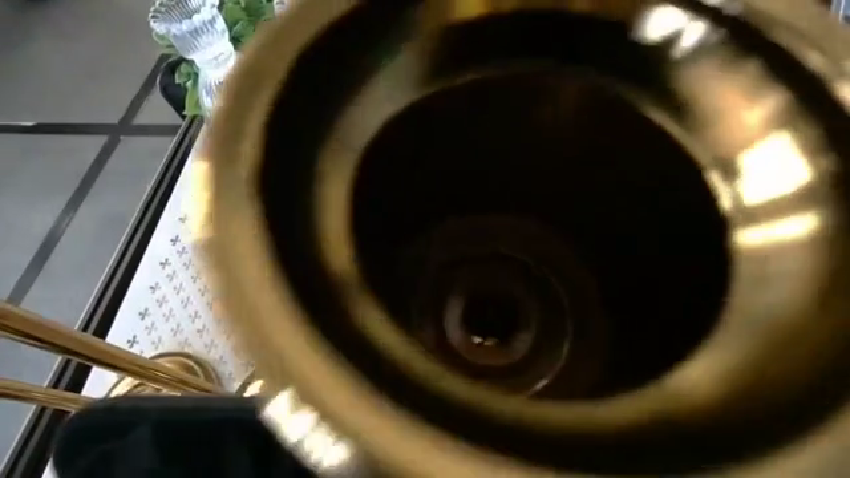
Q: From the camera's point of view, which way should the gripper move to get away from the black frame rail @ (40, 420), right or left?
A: right
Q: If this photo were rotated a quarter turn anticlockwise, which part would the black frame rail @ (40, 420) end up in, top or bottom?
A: bottom
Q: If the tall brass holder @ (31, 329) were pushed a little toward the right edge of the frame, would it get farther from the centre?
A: no
